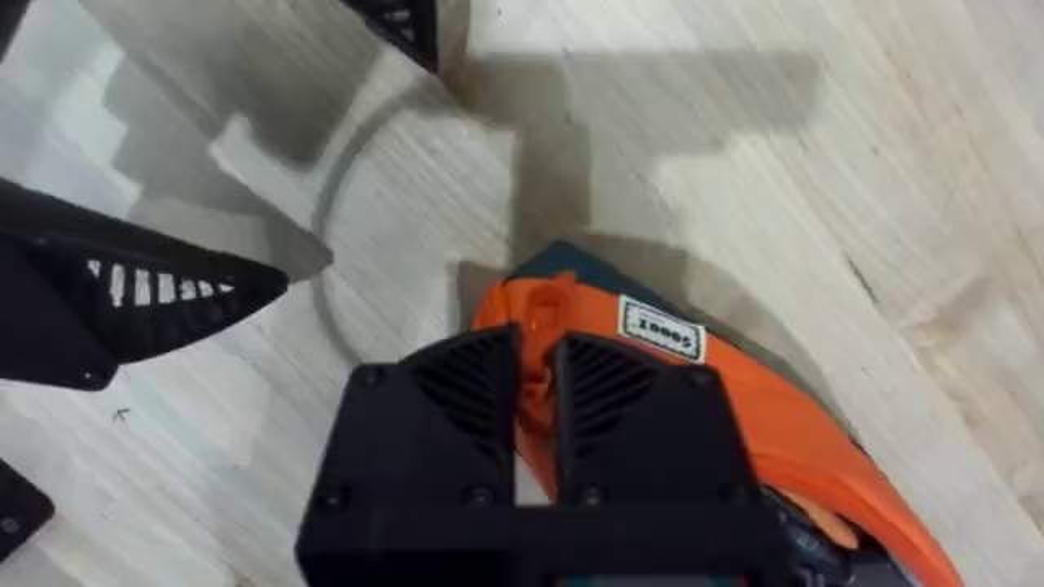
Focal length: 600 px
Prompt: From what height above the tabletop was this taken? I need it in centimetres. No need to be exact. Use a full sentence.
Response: The lens's height over the tabletop is 26 centimetres.

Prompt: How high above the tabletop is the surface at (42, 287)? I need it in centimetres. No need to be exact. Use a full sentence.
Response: The surface at (42, 287) is 11 centimetres above the tabletop.

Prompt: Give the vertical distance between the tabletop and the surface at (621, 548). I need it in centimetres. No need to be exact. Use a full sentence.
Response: Measured up from the tabletop, the surface at (621, 548) is at 19 centimetres.

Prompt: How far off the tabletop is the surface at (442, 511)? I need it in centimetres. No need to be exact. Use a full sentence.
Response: Relative to the tabletop, the height of the surface at (442, 511) is 18 centimetres.

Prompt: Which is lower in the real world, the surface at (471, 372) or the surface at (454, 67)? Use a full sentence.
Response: The one that's lower is the surface at (454, 67).

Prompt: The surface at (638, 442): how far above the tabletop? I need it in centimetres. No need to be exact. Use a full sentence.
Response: Measured up from the tabletop, the surface at (638, 442) is at 17 centimetres.

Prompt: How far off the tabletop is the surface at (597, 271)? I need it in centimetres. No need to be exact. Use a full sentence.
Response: Measured up from the tabletop, the surface at (597, 271) is at 2 centimetres.

